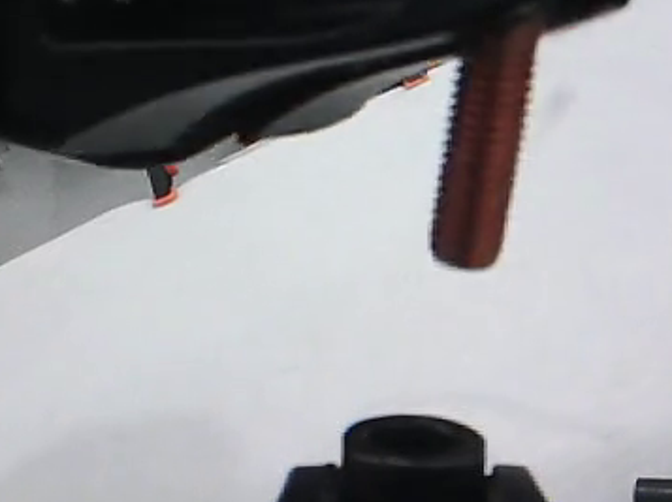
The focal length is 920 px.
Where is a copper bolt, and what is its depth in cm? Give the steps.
Position in the image: (496, 72)
Edge pixels: (460, 268), (504, 31)
Size in the image = sqrt((504 - 460)**2 + (268 - 31)**2) = 241 px
Actual size ~ 2.7 cm
Depth = focal length * actual size / size in the image = 920 * 2.7 / 241 = 10.3 cm
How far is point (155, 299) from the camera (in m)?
0.534
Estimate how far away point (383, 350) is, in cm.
42.3
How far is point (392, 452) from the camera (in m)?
0.108
